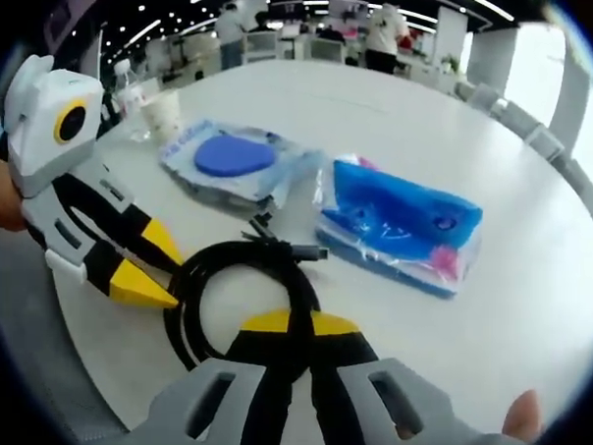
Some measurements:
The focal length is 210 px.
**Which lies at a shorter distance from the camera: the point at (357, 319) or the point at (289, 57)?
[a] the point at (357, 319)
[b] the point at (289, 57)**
a

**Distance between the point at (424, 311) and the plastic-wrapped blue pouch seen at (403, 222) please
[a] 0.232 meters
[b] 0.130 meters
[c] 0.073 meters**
c

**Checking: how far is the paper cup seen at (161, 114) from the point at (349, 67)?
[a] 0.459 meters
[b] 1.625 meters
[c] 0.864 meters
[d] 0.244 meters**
c

